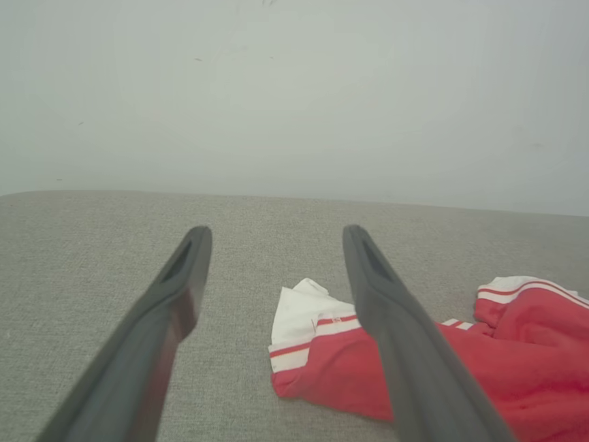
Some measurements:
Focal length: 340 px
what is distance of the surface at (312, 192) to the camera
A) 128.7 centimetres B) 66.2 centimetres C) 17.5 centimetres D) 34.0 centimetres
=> B
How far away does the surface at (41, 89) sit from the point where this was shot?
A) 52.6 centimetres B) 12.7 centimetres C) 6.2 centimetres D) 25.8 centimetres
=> A
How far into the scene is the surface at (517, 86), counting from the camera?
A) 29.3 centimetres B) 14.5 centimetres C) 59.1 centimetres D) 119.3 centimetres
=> C
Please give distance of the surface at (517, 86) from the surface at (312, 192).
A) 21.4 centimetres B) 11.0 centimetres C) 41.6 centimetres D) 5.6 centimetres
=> C
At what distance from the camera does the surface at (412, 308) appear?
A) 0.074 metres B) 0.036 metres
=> A
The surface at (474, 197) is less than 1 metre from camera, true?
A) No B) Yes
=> B
